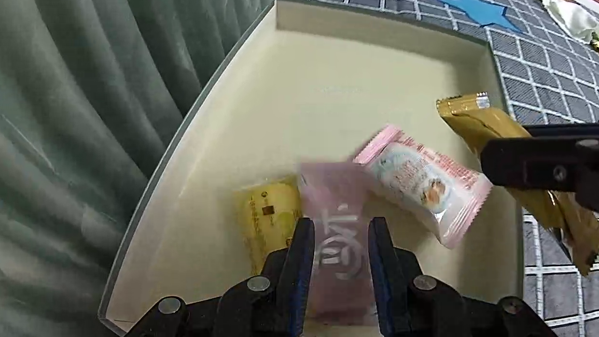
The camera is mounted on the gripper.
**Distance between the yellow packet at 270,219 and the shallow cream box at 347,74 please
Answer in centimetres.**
about 14.1 centimetres

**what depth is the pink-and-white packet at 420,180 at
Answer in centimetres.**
about 16.2 centimetres

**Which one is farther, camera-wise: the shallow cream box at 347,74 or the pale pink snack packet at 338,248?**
the shallow cream box

